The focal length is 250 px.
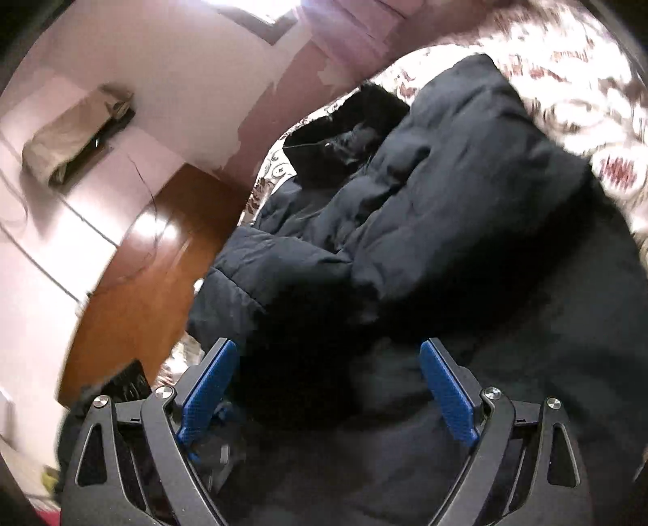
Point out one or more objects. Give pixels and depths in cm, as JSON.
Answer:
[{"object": "coat", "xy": [465, 226], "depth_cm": 11.3}]

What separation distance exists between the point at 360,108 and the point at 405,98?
78 millimetres

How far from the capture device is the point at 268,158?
0.857 meters

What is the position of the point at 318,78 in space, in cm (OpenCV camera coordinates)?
(-3.1, -89.6, 89.8)

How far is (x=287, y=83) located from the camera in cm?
94.2

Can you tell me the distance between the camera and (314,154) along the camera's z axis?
1.192 feet

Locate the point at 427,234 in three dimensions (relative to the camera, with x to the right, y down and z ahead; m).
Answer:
(0.059, -0.023, 0.137)

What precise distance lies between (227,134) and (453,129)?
143.7 centimetres

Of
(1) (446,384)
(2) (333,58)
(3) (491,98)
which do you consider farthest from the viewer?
(2) (333,58)

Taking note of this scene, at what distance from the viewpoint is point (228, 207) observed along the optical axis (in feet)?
4.648

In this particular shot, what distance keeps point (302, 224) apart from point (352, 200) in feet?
0.364

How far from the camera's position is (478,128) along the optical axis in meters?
0.126

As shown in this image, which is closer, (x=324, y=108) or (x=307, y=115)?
(x=324, y=108)

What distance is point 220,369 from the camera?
9.4 cm

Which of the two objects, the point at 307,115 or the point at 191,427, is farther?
the point at 307,115

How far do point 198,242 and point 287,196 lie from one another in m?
0.998

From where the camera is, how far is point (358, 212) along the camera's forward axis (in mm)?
235

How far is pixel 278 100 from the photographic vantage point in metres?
1.023
